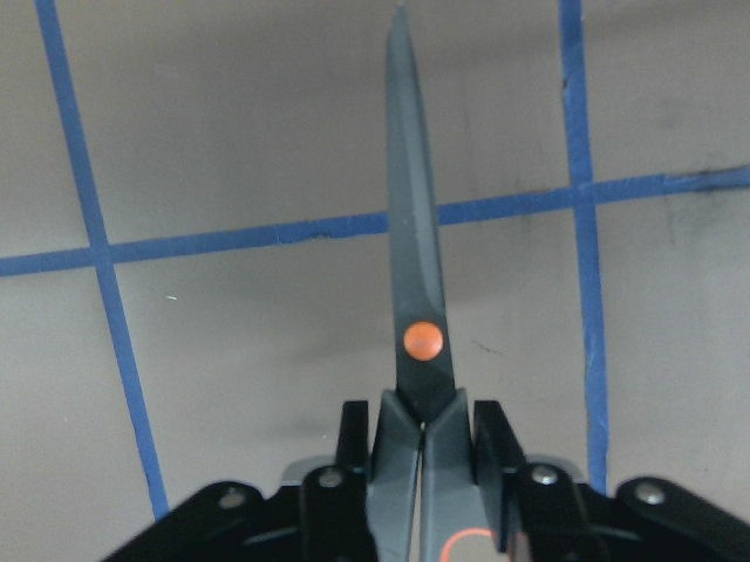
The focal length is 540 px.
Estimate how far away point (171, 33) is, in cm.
26.3
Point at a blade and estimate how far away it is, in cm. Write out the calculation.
Position in the image: (425, 381)
Edge pixels: (389, 216), (435, 211)
Apparent size = √((435 - 389)² + (216 - 211)²) = 46 px
Physical size ≈ 1.2 cm
Depth = focal length · physical size / apparent size = 540 · 1.2 / 46 = 14.1 cm
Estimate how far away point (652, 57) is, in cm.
24.8
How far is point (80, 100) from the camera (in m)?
0.270
